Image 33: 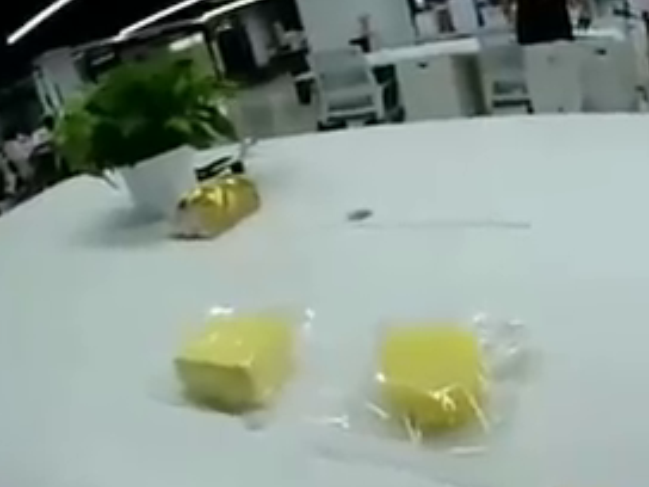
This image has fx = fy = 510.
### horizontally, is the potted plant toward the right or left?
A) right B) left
B)

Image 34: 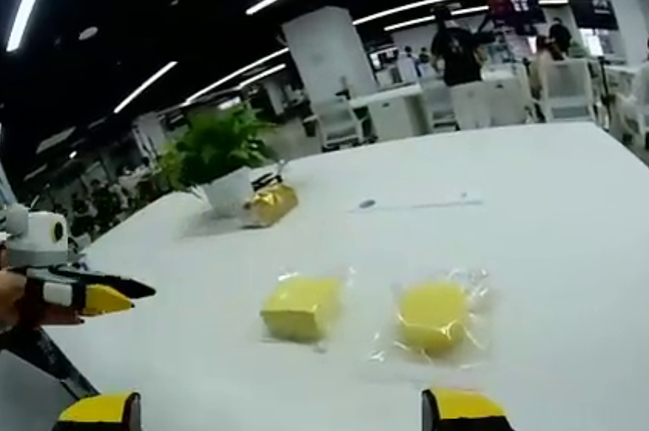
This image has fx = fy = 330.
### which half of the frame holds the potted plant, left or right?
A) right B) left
B)

